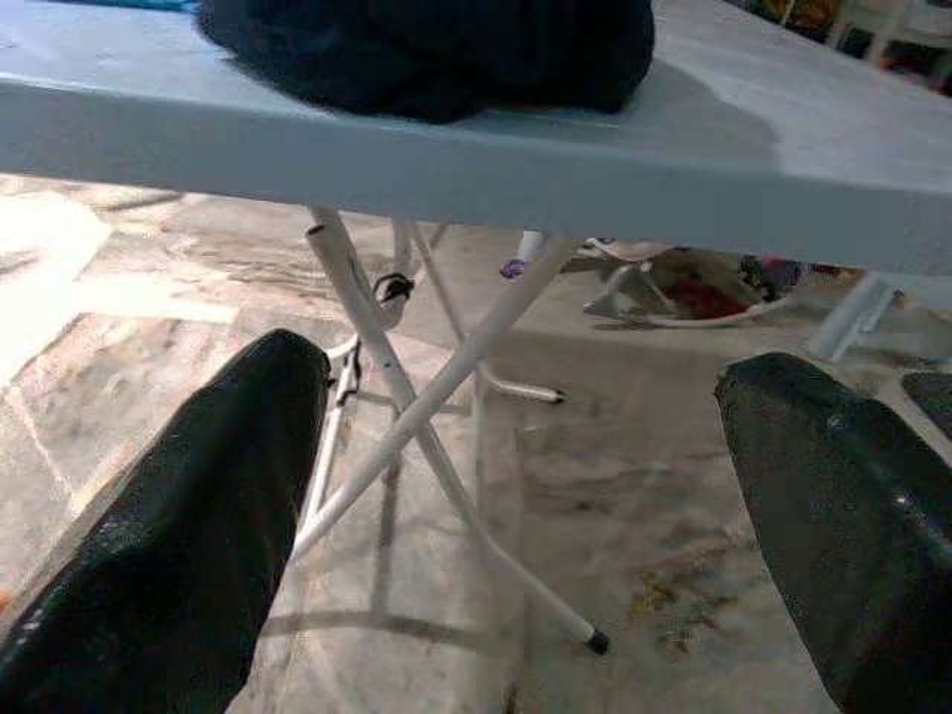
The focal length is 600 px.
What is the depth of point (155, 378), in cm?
109.9
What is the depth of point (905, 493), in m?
0.061
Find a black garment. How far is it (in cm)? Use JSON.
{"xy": [427, 60], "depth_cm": 22.7}
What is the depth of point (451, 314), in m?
1.072
